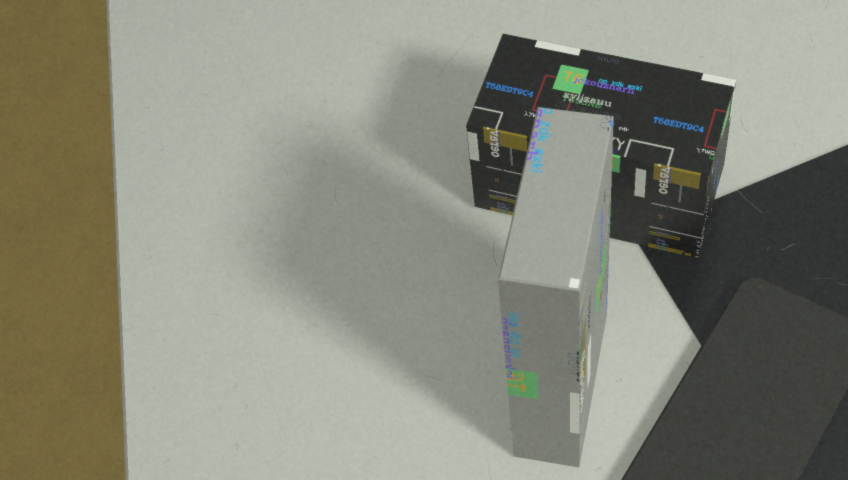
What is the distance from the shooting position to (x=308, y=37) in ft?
2.882

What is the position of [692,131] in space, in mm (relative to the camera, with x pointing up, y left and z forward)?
(54, -134, 718)

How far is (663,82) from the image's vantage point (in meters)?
0.737

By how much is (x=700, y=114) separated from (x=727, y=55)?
132 mm

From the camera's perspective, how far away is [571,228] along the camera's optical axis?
0.583 m

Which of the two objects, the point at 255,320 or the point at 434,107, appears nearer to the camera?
the point at 255,320

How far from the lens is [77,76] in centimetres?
168.8

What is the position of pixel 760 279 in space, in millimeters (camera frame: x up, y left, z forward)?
(-20, -174, 746)

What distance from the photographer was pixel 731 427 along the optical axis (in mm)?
702

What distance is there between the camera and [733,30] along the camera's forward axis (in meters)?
0.851

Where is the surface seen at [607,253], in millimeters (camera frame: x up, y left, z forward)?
(-7, -88, 693)

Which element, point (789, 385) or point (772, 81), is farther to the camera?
point (772, 81)

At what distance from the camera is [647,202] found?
2.421ft

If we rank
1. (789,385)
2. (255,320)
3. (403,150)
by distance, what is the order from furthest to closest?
(403,150)
(255,320)
(789,385)

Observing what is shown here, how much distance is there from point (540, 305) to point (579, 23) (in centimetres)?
32.5

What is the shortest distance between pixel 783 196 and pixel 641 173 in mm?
108

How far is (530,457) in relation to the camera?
71.0cm

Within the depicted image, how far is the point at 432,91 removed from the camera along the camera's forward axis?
2.777 ft

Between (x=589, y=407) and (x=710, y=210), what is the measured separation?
0.134 meters

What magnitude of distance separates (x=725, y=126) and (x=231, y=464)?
0.998ft

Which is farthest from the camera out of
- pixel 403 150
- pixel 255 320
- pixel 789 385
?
pixel 403 150

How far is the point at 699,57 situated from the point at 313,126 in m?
0.229

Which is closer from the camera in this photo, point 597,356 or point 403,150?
point 597,356
